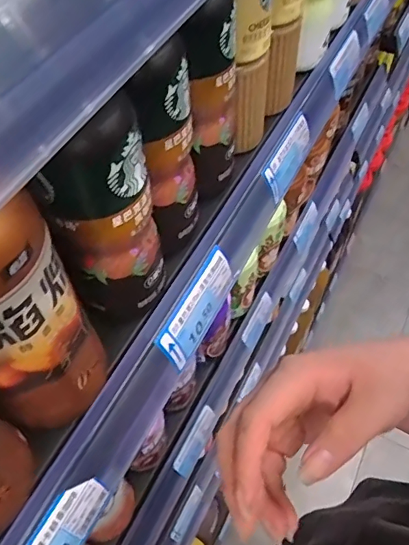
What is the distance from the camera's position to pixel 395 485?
54.2cm

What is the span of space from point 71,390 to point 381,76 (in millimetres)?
923

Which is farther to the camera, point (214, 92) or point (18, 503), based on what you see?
point (214, 92)

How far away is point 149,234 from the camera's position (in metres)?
0.265

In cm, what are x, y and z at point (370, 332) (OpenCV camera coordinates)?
(60.3, 21.9, 176.8)

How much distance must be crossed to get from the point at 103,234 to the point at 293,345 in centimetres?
116.4

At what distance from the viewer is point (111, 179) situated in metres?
0.209

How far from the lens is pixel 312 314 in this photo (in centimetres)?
141.3

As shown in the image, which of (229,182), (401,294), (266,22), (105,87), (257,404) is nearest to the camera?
(105,87)

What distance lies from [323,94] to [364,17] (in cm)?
13.1

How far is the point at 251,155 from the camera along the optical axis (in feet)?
1.245

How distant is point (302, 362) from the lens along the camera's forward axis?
294 millimetres

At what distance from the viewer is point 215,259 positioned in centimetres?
33.9

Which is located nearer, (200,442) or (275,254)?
(200,442)

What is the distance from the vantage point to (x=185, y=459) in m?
0.532

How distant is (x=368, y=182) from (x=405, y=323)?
0.516 meters

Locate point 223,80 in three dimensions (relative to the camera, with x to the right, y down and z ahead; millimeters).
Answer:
(11, -112, 285)

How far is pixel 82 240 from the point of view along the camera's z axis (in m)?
0.236

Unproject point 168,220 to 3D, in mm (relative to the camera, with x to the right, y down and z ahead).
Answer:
(-23, -33, 310)

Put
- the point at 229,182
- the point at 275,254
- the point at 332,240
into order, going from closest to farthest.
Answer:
the point at 229,182, the point at 275,254, the point at 332,240

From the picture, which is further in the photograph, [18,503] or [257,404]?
[257,404]

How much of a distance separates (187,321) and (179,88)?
14.7 cm

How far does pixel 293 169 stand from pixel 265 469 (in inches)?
9.46
